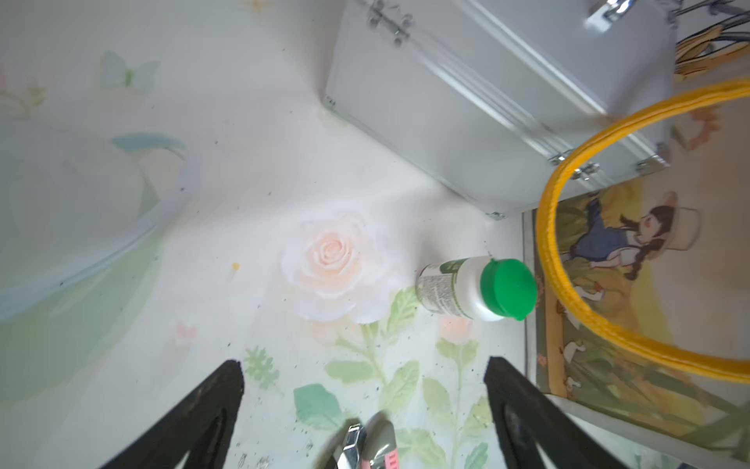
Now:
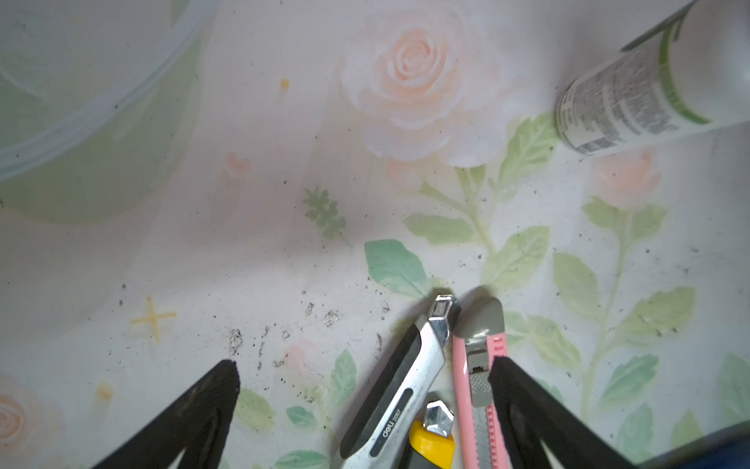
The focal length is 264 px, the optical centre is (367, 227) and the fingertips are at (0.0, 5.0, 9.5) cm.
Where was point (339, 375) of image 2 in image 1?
out of view
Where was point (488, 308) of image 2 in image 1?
[385, 431]
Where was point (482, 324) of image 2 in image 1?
[381, 446]
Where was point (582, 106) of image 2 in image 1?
[427, 291]
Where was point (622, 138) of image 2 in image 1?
[446, 313]
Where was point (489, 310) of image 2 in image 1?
[385, 431]
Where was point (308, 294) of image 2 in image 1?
[242, 446]
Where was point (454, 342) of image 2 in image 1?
[362, 465]
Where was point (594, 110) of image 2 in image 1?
[432, 296]
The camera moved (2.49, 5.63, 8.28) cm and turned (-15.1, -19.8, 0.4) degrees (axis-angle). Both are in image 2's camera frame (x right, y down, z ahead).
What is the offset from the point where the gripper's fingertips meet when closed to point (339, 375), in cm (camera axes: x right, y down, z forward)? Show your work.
Same point in image 1: out of view, so can't triangulate
Estimated depth ~ 18.2 cm
Right of the camera ~ -1.9 cm
Down from the camera ~ 9.6 cm
From the fingertips = (right, down, depth) - fingertips = (-1.9, 9.6, 18.2) - (0.0, 5.0, 9.5) = (-1.9, 4.6, 8.7) cm
Between the fingers? no
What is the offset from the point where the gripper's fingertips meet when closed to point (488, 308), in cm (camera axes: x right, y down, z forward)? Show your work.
Same point in image 1: (385, 431)
Lens distortion: small, but non-square pixels can throw off triangulation
Estimated depth ~ 16.6 cm
Right of the camera ~ 7.7 cm
Down from the camera ~ 4.8 cm
From the fingertips = (right, down, depth) - fingertips = (7.7, 4.8, 16.6) - (0.0, 5.0, 9.5) = (7.7, -0.2, 7.1) cm
Between the fingers? no
